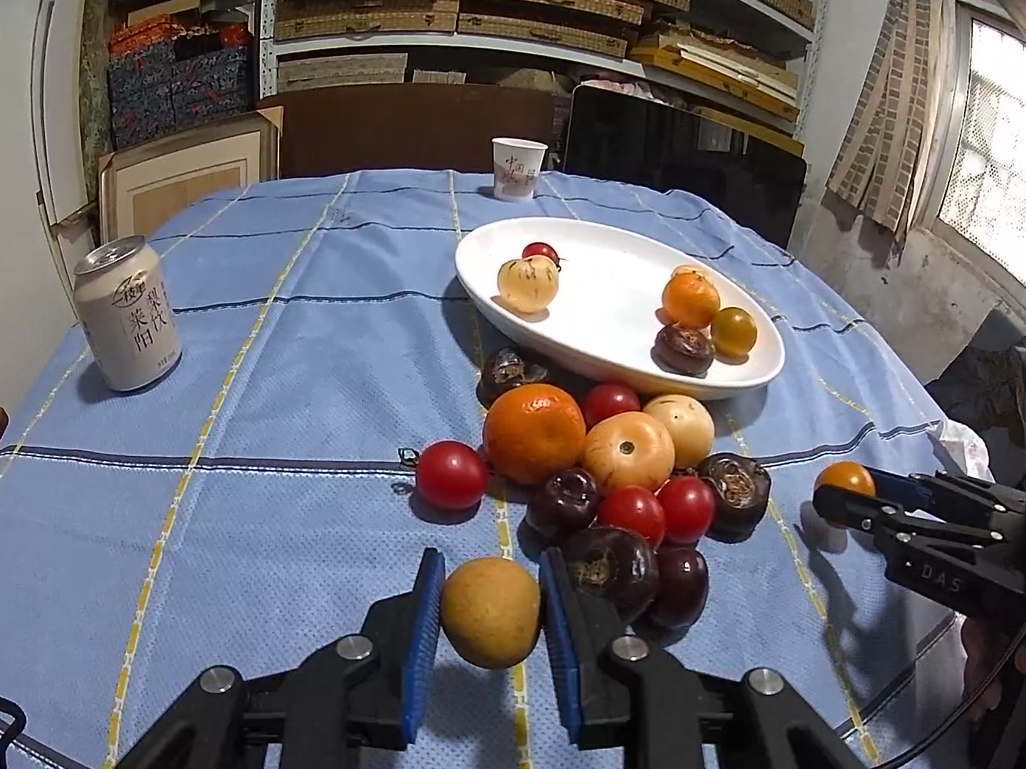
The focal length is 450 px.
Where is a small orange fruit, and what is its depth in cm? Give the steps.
Location: (535, 429)
Edge pixels: (488, 457), (579, 407)
Apparent span = sqrt((579 - 488)^2 + (457 - 407)^2) = 104 px
True span ≈ 4.5 cm
Depth = focal length * true span / apparent span = 450 * 4.5 / 104 = 19.5 cm
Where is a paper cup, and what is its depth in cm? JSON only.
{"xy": [515, 157], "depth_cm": 48.5}
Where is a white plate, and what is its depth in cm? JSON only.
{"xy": [600, 326], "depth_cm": 30.5}
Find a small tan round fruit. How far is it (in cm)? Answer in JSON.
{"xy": [490, 602], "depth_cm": 10.0}
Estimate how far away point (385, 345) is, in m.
0.276
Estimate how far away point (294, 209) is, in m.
0.465
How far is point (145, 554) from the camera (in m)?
0.158
